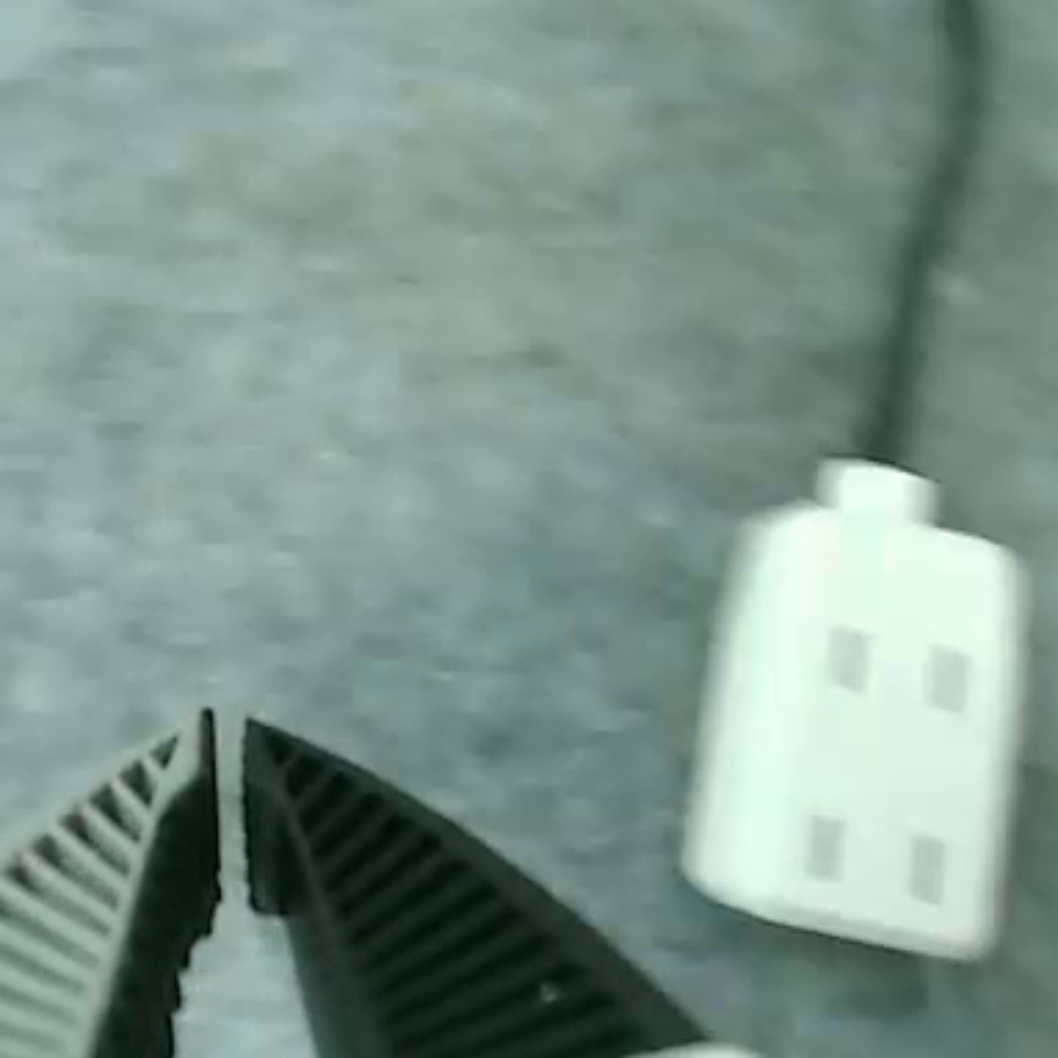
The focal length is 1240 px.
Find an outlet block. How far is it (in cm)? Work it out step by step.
Position in the image: (857, 725)
Endpoints: (835, 935), (898, 467)
Size in pixels = sqrt((898 - 835)^2 + (935 - 467)^2) = 472 px
Physical size: about 5.6 cm
Distance = focal length * physical size / size in pixels = 1240 * 5.6 / 472 = 14.7 cm
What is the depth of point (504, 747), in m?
0.16
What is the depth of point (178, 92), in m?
0.18
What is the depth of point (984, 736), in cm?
14.1
